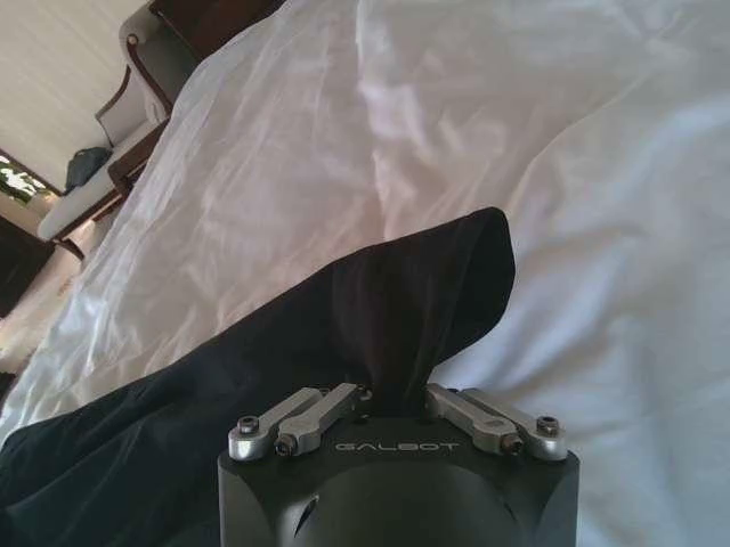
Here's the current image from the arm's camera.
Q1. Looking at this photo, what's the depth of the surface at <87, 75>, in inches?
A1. Roughly 130.4 in.

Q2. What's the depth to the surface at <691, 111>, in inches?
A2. It's 9.5 in away.

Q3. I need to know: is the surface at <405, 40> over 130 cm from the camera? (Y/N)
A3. N.

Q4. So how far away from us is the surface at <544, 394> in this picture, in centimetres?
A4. It's about 21.5 cm away.

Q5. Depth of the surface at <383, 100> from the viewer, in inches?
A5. Somewhere near 19.6 in.

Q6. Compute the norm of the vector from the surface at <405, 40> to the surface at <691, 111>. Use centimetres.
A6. Around 38.6 cm.

